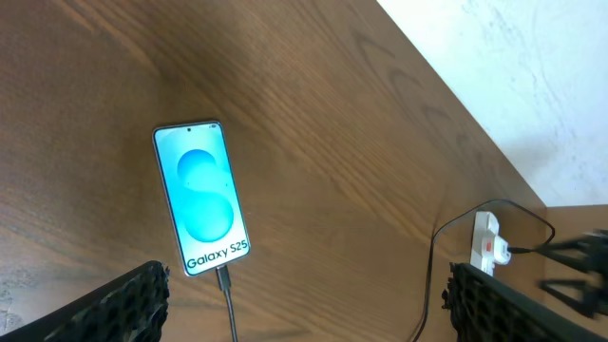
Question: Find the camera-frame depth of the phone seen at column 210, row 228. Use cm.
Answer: about 31.0 cm

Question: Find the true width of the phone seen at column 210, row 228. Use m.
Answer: about 0.067 m

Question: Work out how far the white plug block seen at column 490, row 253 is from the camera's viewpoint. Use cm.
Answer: about 60.1 cm

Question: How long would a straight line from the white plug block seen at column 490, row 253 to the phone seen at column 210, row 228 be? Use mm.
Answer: about 552 mm

